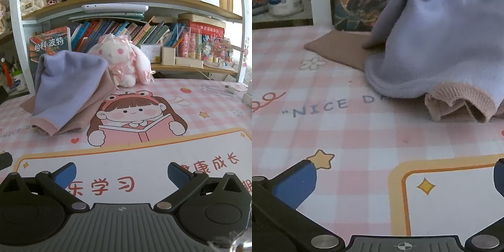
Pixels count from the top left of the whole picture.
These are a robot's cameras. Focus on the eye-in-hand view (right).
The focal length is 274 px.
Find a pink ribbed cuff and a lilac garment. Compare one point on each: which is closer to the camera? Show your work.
Pink ribbed cuff: at (460, 101), depth ≈ 24.4 cm
Lilac garment: at (453, 33), depth ≈ 32.9 cm
Comparison: 24.4 < 32.9
Closer to the camera: pink ribbed cuff
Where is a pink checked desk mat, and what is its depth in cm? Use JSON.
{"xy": [259, 128], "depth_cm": 26.1}
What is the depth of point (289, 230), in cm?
6.2
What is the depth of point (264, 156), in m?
0.23
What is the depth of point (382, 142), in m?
0.26
